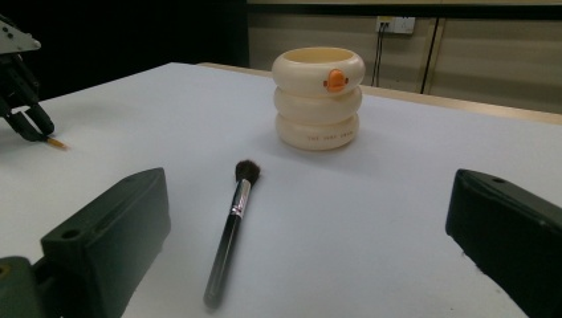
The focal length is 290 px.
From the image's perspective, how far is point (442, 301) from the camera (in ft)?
0.59

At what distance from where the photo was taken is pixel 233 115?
0.43 m

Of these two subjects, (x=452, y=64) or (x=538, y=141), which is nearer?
(x=538, y=141)

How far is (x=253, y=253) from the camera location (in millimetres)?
217

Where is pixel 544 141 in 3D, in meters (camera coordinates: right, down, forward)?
(0.312, -0.020, 0.339)

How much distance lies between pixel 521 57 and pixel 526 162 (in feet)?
4.18

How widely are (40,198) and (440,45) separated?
1.58 meters

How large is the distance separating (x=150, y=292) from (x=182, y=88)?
0.44m

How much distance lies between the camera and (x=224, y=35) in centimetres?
148.0

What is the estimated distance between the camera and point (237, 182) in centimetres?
28.5

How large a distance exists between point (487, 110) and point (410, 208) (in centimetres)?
32.7

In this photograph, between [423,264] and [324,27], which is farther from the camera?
[324,27]

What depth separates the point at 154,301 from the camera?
187 millimetres

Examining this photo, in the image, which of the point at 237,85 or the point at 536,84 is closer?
the point at 237,85

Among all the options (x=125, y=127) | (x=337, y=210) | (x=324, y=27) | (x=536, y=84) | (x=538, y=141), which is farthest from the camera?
(x=324, y=27)

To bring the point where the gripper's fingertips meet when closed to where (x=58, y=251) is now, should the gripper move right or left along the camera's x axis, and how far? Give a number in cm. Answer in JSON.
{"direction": "left", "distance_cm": 5.1}

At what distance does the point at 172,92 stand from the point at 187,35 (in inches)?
41.59

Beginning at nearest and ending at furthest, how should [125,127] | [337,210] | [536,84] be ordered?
[337,210], [125,127], [536,84]

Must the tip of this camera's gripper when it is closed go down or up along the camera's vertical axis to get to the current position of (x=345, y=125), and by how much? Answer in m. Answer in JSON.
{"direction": "up", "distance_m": 0.044}

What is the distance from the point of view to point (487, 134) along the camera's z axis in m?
0.36

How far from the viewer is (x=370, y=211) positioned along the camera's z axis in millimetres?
251

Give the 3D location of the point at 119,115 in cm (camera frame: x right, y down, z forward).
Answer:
(-25.6, -6.7, 45.6)

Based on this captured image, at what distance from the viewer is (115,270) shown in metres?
0.06

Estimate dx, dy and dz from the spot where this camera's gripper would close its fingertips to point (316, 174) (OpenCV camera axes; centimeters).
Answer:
(2.8, 1.0, 18.9)

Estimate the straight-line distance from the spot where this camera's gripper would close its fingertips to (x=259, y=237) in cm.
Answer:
13.3

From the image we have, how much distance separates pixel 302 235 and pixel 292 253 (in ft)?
0.07

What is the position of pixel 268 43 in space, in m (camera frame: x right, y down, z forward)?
(-0.078, -0.735, 1.831)
